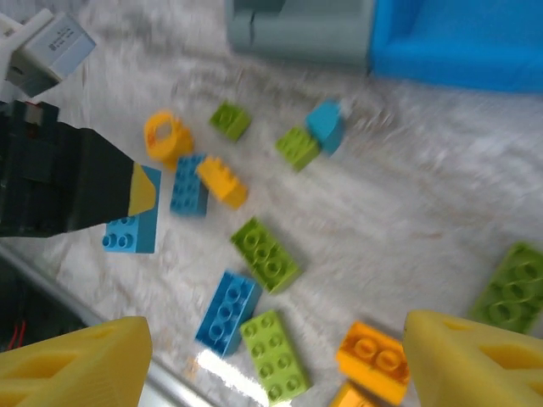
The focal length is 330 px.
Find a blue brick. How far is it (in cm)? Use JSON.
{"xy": [227, 310], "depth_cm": 28.1}
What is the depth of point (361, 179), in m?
0.30
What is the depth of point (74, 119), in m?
0.47
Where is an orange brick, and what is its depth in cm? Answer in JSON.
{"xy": [372, 359], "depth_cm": 22.5}
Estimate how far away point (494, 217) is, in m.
0.25
